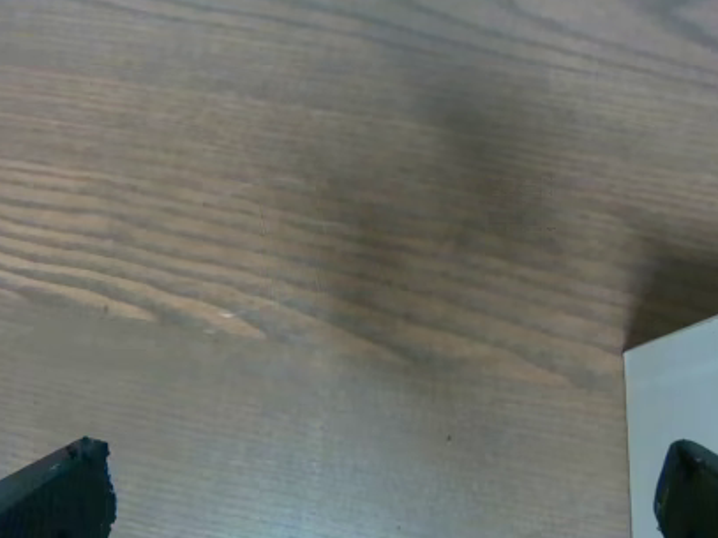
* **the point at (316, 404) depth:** 29.5 centimeters
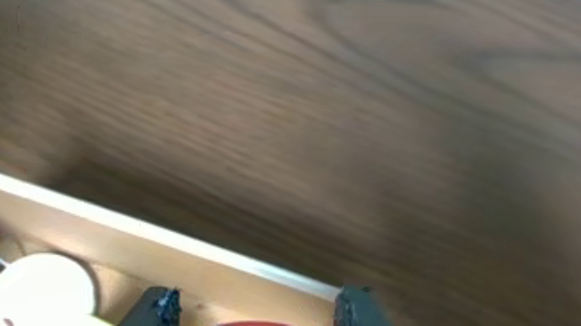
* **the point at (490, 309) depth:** 33.1 centimeters
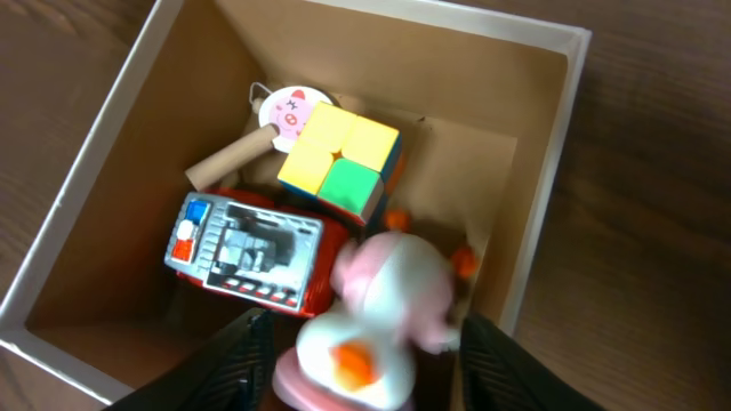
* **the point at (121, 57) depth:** 30.1 centimeters
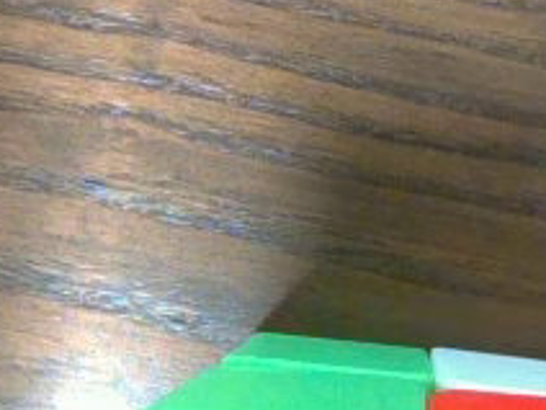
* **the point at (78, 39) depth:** 12.2 centimeters
